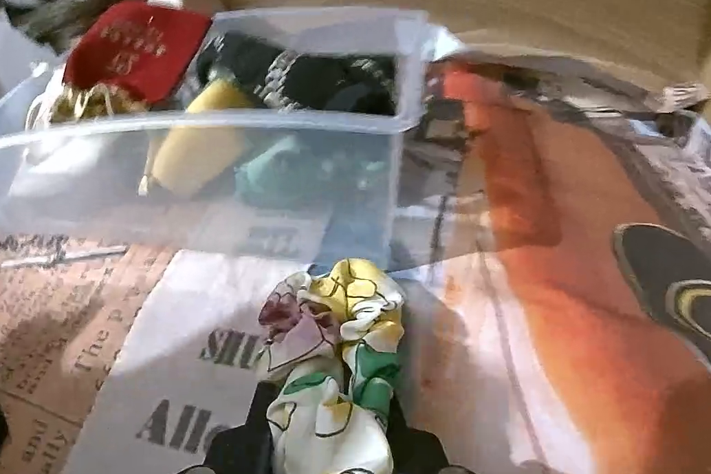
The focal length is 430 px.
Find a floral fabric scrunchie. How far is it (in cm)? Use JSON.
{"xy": [336, 361], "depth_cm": 11.1}
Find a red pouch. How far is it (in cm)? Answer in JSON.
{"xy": [133, 48], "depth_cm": 19.6}
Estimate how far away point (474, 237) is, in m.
0.182
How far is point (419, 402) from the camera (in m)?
0.131
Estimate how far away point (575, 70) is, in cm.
27.0
